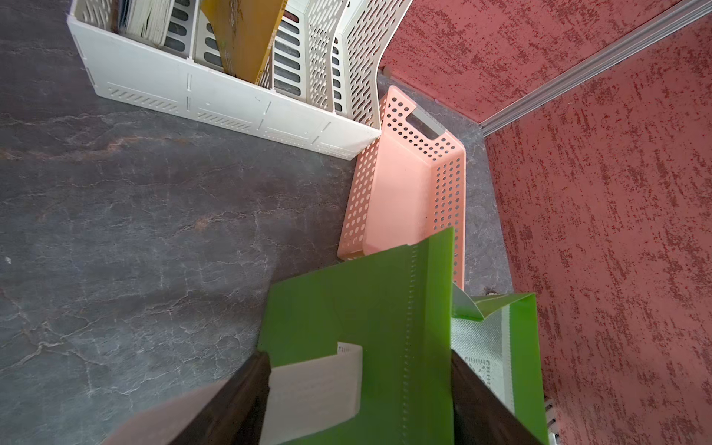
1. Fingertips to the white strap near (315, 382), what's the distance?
23 millimetres
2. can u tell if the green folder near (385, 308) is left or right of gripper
right
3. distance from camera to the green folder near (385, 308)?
132 millimetres
